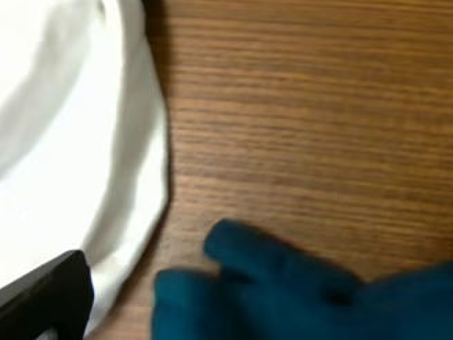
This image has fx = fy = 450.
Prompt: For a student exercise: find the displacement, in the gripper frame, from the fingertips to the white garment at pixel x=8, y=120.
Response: left by 8.7 centimetres, up by 1.0 centimetres and forward by 5.2 centimetres

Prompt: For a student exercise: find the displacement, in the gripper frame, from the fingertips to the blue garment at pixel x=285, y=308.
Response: left by 0.2 centimetres, down by 4.1 centimetres and forward by 2.6 centimetres

